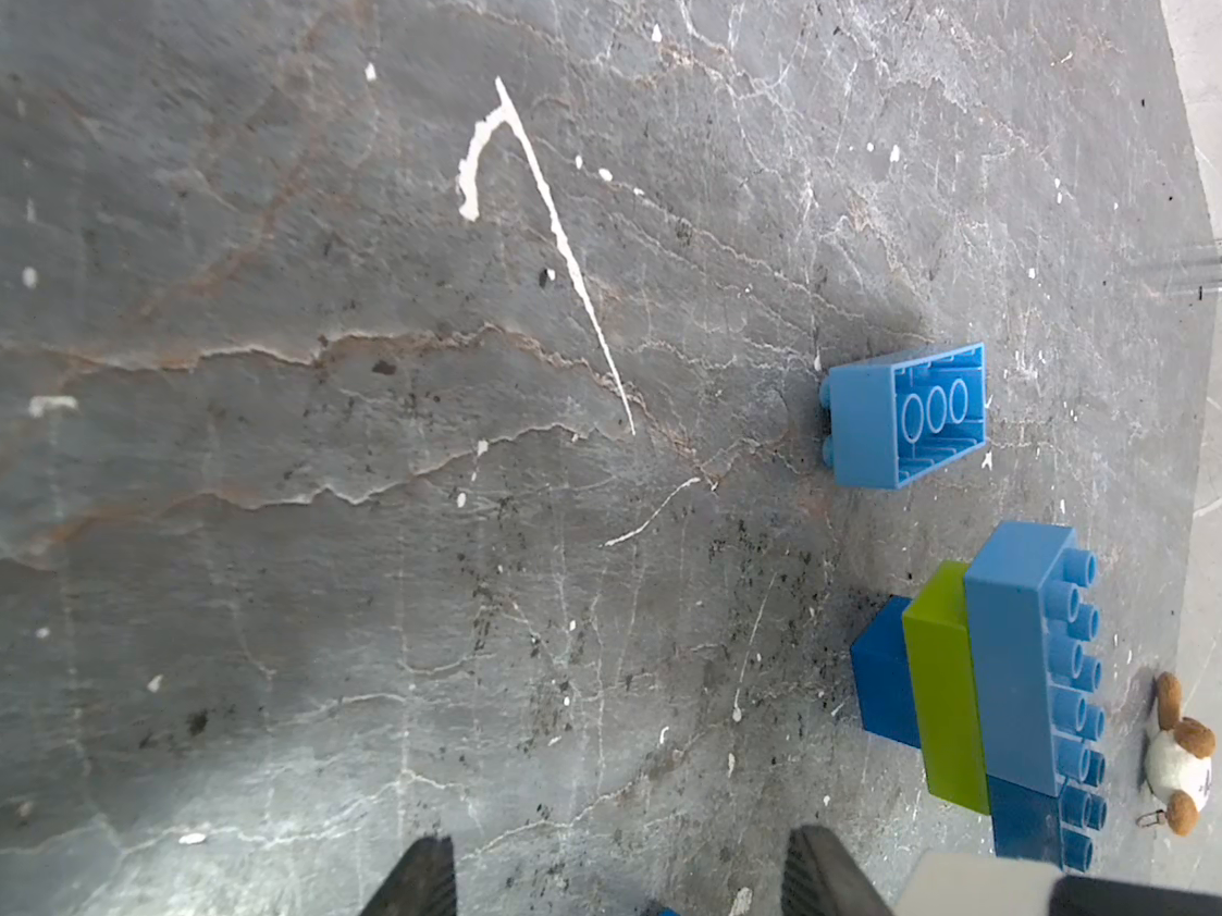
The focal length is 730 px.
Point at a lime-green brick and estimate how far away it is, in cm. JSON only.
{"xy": [939, 636], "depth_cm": 20.8}
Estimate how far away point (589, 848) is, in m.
0.16
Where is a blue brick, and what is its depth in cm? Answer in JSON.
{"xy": [902, 400], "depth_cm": 20.2}
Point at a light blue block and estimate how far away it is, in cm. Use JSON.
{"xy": [1033, 618], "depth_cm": 18.7}
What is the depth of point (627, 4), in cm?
15.4
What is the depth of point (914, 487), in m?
0.26
